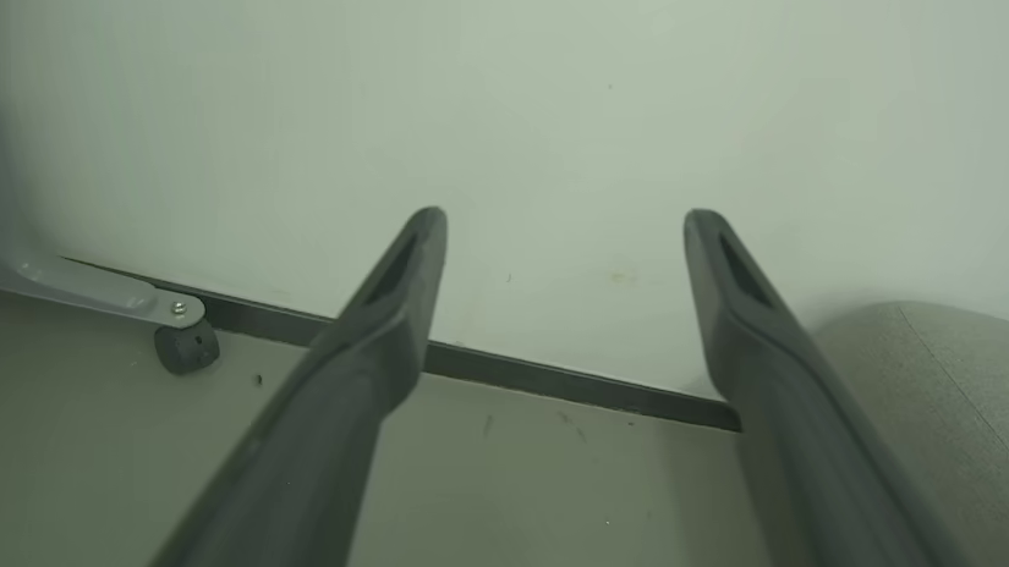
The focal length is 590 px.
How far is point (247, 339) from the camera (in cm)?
69.1
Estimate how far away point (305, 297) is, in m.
0.682
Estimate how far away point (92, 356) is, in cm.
60.0
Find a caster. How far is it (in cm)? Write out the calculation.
Location: (186, 346)
Edge pixels: (158, 354), (217, 339)
Apparent size = sqrt((217 - 158)^2 + (354 - 339)^2) = 61 px
Real size ≈ 6.0 cm
Depth = focal length * real size / apparent size = 590 * 6.0 / 61 = 58.0 cm
